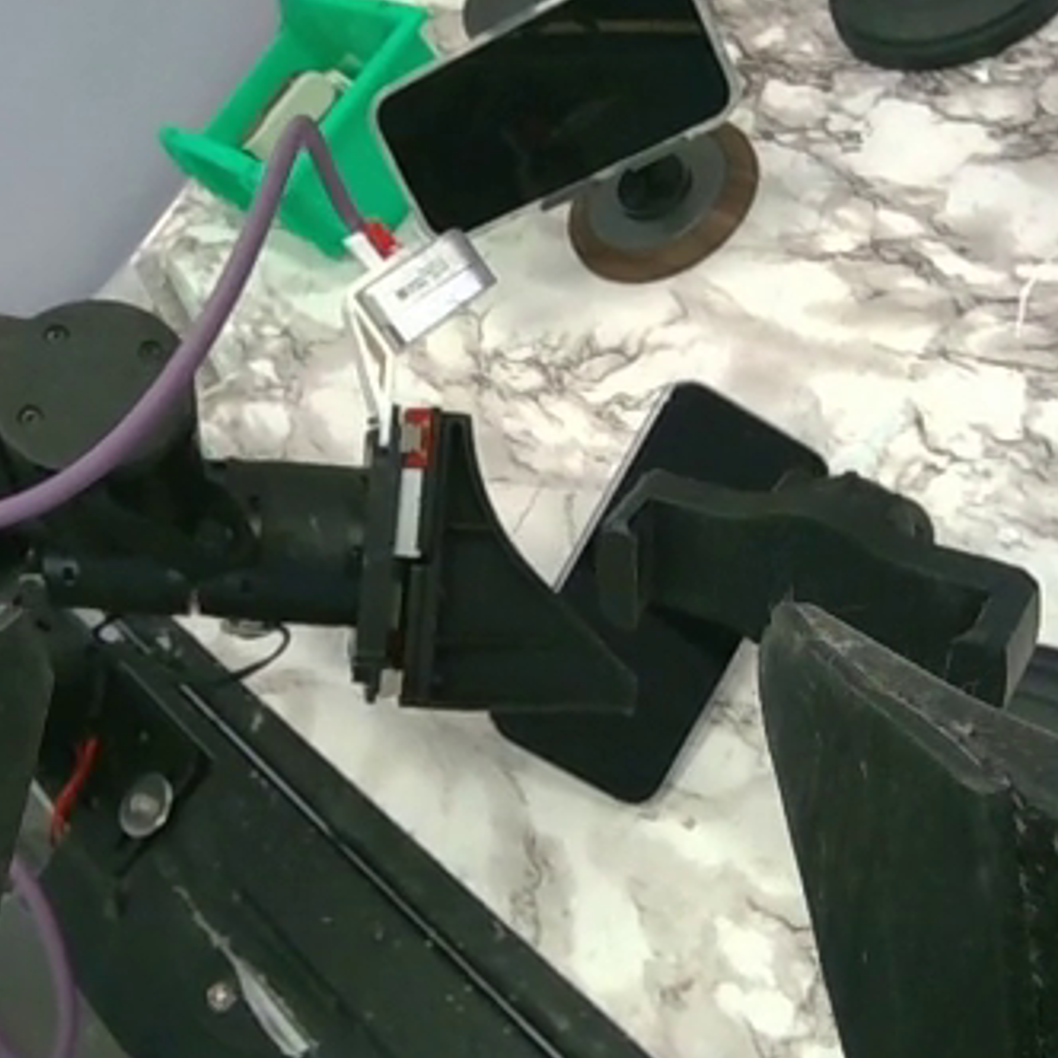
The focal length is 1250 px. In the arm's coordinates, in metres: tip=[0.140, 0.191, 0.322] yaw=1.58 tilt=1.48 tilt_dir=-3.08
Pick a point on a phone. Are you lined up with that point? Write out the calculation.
Phone: at (600, 81)
Spot straight below the gripper: (964, 1040)
Offset right in the image: about -0.040 m
Offset up in the image: about 0.355 m
Image right, in the arm's axes = (cos(yaw), sin(yaw)) = (cos(1.58), sin(1.58)) = (-0.009, 1.000)
Image up, in the arm's axes = (-sin(yaw), cos(yaw)) = (-1.000, -0.009)
Move = offset right * image right + offset up * image up = -0.040 * (-0.009, 1.000) + 0.355 * (-1.000, -0.009) = (-0.355, -0.043) m
Goal = tip + move = (0.140, 0.191) + (-0.355, -0.043) = (-0.215, 0.148) m
Distance to move = sqrt((-0.355)^2 + (-0.043)^2) = 0.358 m
Lined up (within 0.02 m)? 0.358 >= 0.02, so no
